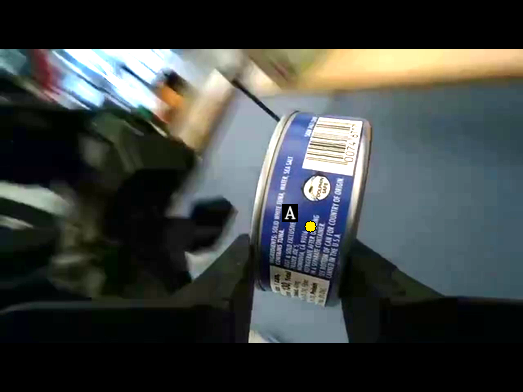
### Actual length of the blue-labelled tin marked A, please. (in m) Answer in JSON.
{"value_m": 0.074}

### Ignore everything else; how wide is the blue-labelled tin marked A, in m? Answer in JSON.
{"value_m": 0.037}

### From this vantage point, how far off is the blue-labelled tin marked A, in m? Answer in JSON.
{"value_m": 0.093}

